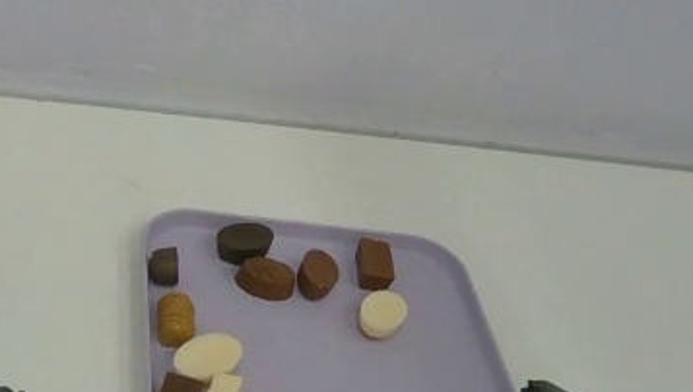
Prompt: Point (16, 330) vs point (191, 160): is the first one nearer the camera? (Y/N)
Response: Y

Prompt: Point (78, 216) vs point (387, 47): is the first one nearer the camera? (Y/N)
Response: Y

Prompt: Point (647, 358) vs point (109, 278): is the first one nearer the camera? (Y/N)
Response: N

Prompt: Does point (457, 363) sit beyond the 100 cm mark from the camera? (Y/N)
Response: N

